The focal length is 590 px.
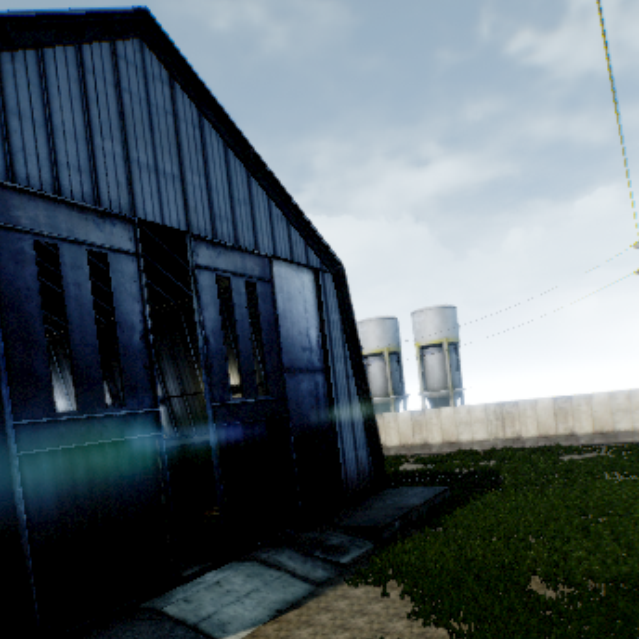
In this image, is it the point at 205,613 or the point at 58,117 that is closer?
the point at 205,613

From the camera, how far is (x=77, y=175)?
16.1 metres

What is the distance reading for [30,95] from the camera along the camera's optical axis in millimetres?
15345

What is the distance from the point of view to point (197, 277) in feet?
63.5

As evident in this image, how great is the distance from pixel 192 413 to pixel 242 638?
72.0 ft

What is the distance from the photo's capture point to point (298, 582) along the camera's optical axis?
16.5 metres

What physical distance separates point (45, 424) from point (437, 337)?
147 ft

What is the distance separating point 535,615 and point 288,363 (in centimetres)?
1362

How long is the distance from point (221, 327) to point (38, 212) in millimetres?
7019

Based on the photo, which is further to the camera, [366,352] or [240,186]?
[366,352]

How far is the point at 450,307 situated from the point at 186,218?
129 feet

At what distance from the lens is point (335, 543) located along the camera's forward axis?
65.1 feet

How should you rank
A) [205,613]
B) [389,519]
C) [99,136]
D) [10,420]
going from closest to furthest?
[10,420]
[205,613]
[99,136]
[389,519]

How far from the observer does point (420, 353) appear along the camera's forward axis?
186 feet

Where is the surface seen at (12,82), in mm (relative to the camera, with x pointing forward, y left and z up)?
(14948, 7324, 5455)

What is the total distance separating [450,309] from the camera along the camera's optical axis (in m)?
55.5

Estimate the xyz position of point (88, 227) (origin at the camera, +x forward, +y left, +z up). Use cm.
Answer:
(1584, 604, 227)

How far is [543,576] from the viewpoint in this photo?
14.9m

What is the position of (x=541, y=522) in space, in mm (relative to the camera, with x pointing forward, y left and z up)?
(20500, -7852, -7278)

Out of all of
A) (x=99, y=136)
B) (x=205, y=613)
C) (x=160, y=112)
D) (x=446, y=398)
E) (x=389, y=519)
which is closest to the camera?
(x=205, y=613)

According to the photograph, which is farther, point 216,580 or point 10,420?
point 216,580

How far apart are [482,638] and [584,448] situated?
3423 centimetres

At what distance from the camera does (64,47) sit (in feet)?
54.6
